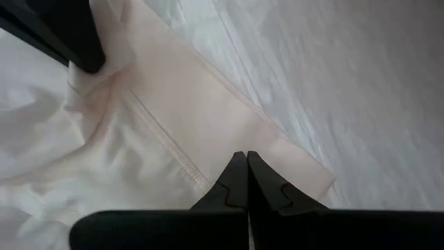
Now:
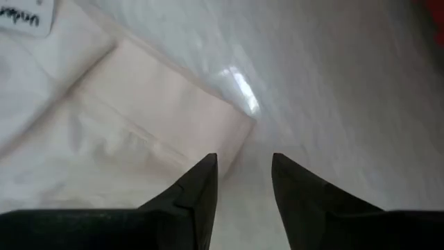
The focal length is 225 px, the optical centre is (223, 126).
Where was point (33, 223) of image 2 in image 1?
on the gripper
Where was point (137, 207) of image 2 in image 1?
on the gripper
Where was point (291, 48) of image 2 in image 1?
[375, 61]
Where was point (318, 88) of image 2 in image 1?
[413, 114]
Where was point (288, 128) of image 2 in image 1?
[369, 160]
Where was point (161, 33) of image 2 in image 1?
[217, 26]
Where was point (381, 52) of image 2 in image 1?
out of view
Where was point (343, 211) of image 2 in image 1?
on the gripper
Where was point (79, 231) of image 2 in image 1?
on the gripper
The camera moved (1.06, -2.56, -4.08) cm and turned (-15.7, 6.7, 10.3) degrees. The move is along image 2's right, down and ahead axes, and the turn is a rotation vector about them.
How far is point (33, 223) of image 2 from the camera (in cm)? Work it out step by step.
Match in image 1: it moves with the camera, so can't triangulate
Depth by eye ≈ 3.4 cm
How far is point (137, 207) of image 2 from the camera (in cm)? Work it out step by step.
Match in image 1: it moves with the camera, so can't triangulate
Depth by eye ≈ 5.8 cm
